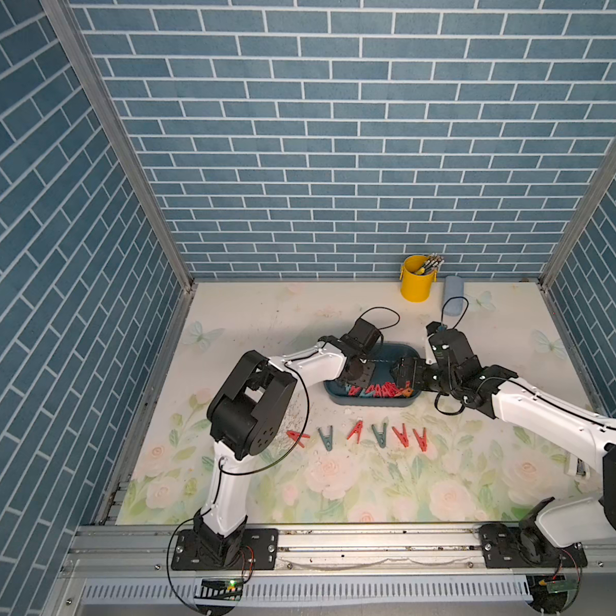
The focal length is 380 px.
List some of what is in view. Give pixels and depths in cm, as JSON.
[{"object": "pens in yellow cup", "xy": [431, 265], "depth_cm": 105.4}, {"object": "yellow pen cup", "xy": [416, 286], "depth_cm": 114.8}, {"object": "aluminium front rail", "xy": [90, 552], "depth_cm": 76.1}]
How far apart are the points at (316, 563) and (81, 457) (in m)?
0.530
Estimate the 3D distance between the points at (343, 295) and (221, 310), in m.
0.379
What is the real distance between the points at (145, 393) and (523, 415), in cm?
94.3
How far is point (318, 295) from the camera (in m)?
1.209
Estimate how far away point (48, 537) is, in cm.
69.6
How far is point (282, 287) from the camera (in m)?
1.233
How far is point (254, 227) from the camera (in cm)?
111.1
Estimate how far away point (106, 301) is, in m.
0.857
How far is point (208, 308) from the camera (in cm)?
117.7
